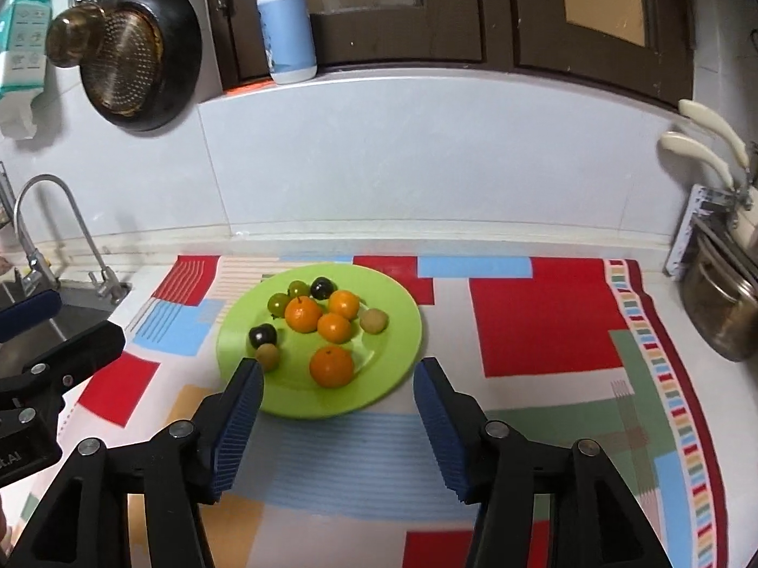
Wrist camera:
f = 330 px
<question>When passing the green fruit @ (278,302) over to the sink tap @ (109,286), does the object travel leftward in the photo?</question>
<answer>Yes.</answer>
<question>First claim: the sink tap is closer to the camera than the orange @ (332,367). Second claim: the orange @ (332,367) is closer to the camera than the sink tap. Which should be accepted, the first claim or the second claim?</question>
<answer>The second claim.</answer>
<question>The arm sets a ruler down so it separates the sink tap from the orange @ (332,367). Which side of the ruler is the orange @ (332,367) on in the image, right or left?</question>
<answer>Right.</answer>
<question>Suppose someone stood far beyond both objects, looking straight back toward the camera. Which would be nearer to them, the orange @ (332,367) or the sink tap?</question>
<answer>The sink tap.</answer>
